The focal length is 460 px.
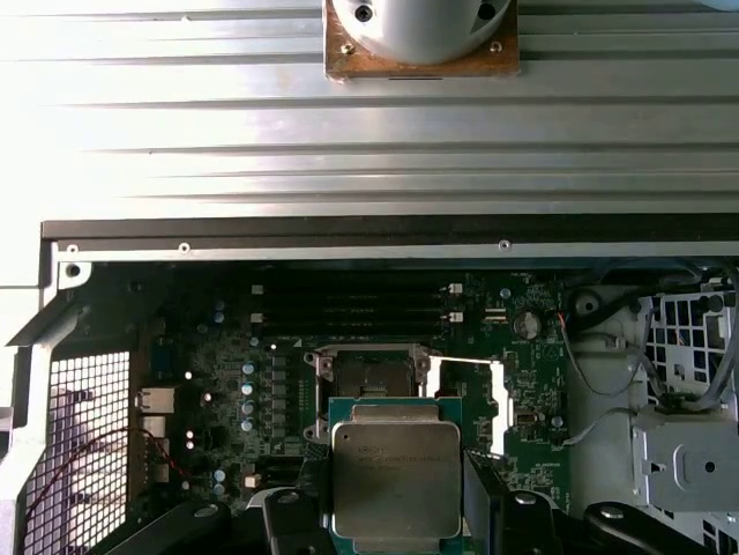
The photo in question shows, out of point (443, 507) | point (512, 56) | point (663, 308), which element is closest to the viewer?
point (443, 507)

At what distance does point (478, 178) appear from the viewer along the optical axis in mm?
369

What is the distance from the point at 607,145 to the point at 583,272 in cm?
12.0

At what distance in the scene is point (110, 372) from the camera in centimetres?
28.5

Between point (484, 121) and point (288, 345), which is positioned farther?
point (484, 121)

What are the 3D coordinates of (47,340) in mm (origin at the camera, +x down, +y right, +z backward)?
(27, -152, -213)

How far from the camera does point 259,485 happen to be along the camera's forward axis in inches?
12.57

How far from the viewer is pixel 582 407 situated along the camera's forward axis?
349 millimetres

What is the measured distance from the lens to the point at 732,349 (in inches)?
9.68

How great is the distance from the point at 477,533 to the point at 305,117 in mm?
337

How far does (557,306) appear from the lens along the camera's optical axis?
340 millimetres

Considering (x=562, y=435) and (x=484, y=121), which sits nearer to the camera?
(x=562, y=435)

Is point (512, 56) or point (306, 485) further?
point (512, 56)

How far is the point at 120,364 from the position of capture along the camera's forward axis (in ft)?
0.970

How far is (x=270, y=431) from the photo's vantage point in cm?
33.7

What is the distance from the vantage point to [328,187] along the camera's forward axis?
1.220 feet

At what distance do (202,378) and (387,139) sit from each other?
0.778 ft

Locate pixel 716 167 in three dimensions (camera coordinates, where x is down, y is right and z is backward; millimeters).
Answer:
(-93, 279, -363)

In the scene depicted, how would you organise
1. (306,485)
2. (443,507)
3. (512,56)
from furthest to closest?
(512,56), (443,507), (306,485)

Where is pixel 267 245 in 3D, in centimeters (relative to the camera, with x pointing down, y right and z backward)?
(-1.6, -4.4, -19.5)

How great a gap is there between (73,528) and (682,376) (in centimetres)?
38.5

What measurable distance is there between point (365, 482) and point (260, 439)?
0.704 ft

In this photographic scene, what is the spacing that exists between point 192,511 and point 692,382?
1.022ft
